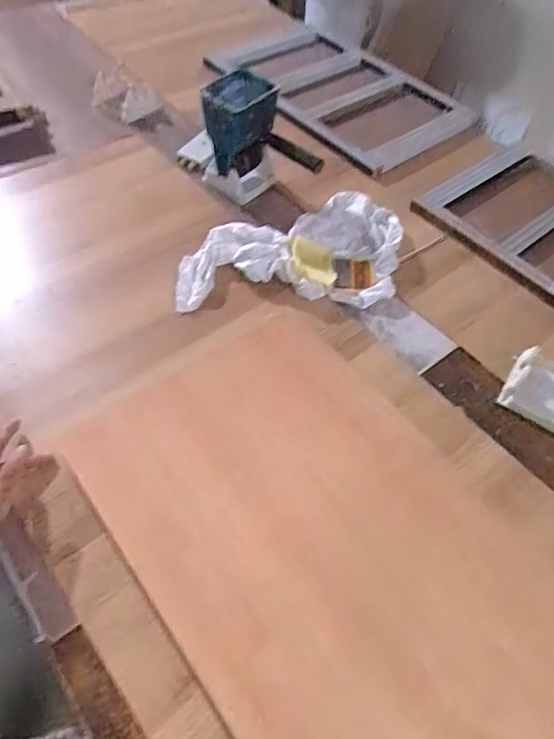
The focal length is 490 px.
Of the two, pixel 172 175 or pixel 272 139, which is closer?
pixel 272 139

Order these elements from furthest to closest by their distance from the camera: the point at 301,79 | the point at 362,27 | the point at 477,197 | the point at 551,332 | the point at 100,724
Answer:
the point at 362,27
the point at 301,79
the point at 477,197
the point at 551,332
the point at 100,724

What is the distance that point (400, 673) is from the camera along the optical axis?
0.47 meters

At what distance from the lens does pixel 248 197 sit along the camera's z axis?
0.93 metres

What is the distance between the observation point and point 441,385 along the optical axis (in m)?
0.73

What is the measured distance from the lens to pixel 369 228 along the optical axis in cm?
85.4

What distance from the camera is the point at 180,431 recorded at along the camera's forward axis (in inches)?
25.60

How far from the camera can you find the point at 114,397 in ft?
2.28

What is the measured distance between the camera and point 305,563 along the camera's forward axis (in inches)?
21.09

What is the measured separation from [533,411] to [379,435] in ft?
0.81

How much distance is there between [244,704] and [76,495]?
0.957 ft

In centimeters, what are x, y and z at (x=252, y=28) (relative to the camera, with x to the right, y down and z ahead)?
(-5.8, -80.3, 116.1)

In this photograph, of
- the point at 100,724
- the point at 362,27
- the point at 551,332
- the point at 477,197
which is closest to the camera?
the point at 100,724

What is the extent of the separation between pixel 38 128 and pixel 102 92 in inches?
7.15

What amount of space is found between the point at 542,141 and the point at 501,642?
2.08 meters

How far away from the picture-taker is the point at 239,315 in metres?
0.78

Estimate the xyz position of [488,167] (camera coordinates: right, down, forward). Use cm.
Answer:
(41.8, -39.7, 97.3)

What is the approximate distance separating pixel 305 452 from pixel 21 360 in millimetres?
435

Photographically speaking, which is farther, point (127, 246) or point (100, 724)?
point (127, 246)

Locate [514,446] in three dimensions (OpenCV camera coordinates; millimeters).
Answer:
(329, 106, 683)

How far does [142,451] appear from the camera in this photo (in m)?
0.63

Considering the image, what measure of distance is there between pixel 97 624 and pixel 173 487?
161 mm

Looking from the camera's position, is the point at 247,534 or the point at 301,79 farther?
the point at 301,79
